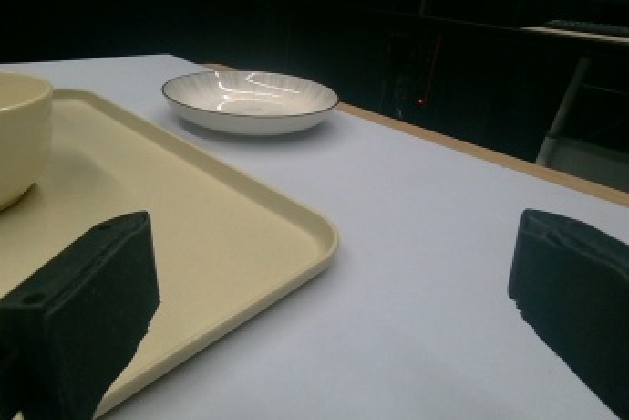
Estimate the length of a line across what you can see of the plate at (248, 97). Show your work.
Actual size ~ 16.2 cm
Edge pixels: (168, 102), (338, 102)
Size in pixels = 338 - 168 = 170 px
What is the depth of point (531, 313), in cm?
8.6
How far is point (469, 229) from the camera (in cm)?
26.0
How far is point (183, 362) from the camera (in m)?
0.15
